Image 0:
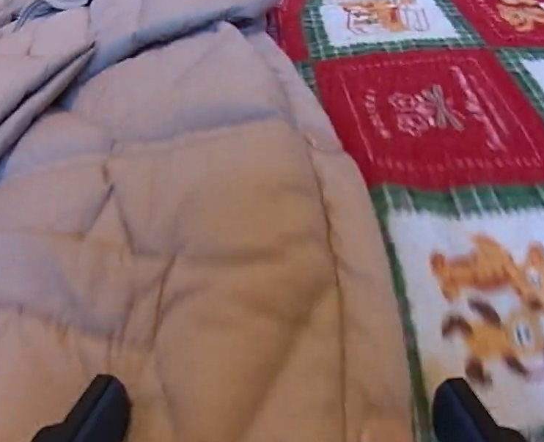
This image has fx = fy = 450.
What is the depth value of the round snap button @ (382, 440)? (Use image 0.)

Approximately 88 millimeters

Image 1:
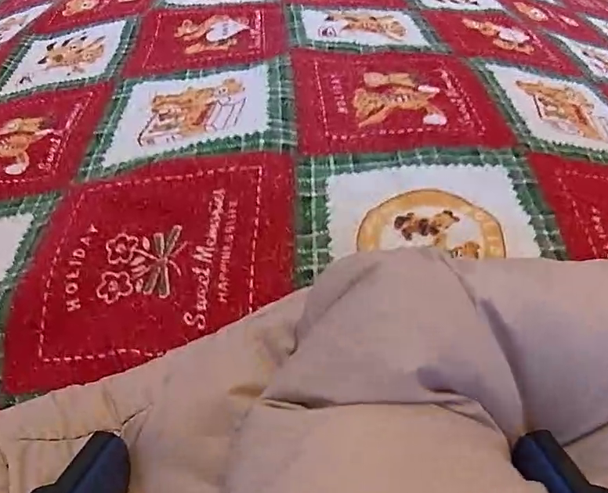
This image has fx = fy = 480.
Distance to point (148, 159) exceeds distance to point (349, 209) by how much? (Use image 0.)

Approximately 26 millimeters

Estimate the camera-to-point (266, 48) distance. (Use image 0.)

Approximately 191 millimeters

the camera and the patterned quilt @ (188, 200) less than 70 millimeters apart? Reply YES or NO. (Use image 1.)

NO

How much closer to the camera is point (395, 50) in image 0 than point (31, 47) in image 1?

68 millimeters

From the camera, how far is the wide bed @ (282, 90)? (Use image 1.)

Approximately 220 millimeters

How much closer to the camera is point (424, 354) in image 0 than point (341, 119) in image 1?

84 millimeters

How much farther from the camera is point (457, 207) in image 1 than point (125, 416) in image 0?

68 millimeters

